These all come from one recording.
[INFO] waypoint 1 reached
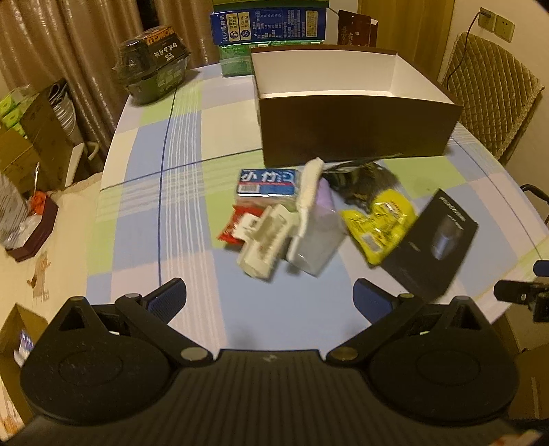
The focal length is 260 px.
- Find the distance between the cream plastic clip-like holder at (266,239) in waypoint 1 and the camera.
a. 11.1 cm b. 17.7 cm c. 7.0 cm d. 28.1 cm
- d.
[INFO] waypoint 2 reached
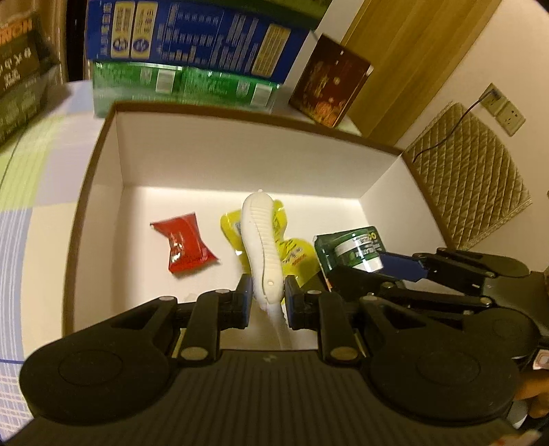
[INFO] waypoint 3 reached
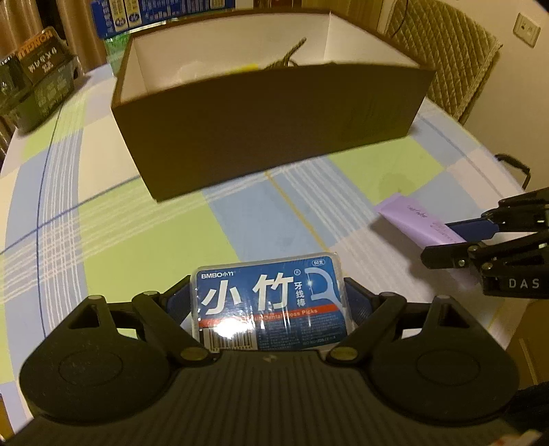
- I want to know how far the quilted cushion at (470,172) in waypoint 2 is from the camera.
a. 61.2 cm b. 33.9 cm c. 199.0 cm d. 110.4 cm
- a.
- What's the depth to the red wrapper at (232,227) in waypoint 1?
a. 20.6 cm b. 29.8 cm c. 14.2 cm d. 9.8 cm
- b.
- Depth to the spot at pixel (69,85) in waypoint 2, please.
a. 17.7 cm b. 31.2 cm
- b.
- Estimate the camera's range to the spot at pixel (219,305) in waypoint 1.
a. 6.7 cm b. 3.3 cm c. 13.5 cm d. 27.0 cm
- d.
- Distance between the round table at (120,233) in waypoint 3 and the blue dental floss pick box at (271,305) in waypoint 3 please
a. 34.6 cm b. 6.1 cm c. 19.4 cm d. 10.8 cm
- c.
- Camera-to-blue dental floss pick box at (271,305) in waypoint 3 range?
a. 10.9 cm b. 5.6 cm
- a.
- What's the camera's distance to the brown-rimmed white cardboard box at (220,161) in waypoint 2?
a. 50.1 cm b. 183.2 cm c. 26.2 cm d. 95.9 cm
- c.
